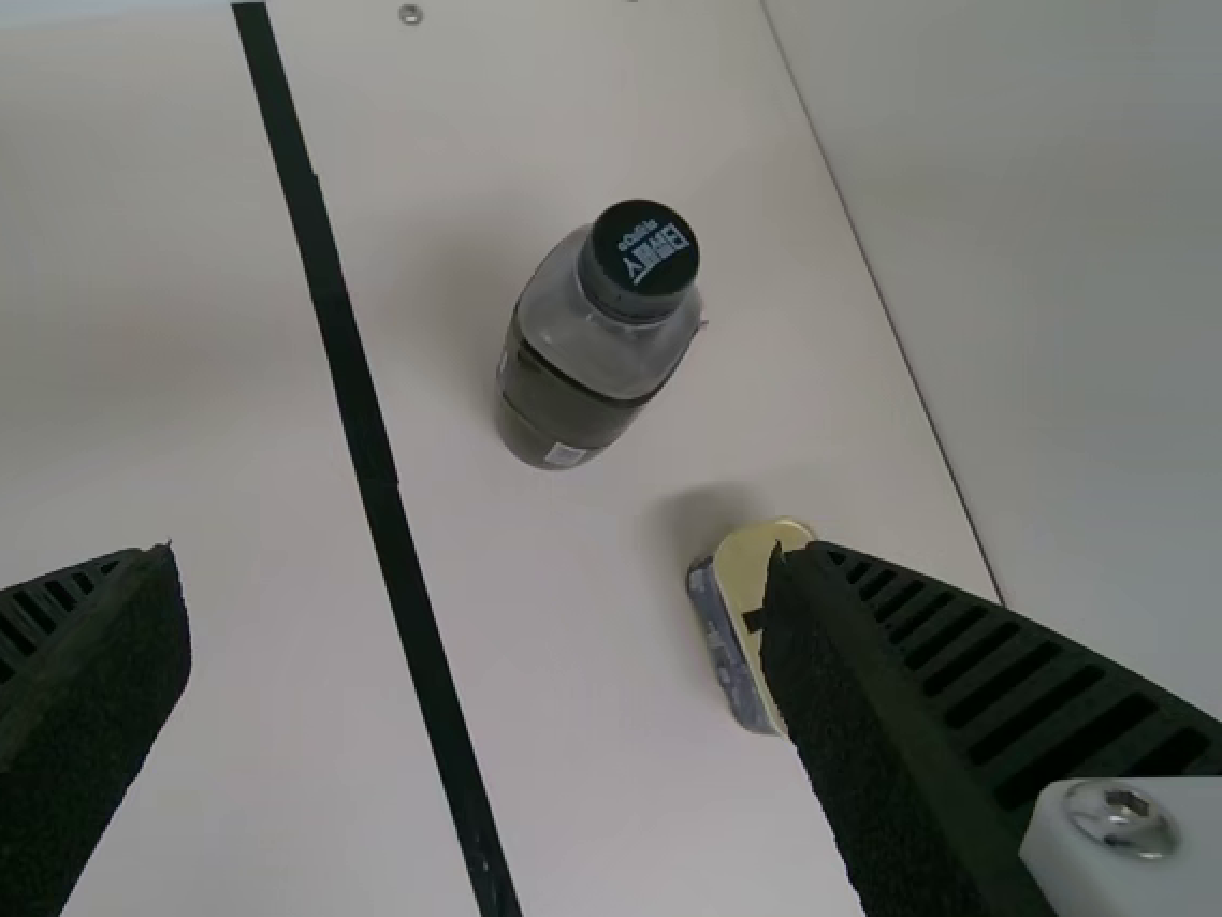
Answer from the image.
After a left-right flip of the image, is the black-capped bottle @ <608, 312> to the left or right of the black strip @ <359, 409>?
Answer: left
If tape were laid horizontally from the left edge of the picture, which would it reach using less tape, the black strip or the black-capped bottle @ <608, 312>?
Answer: the black strip
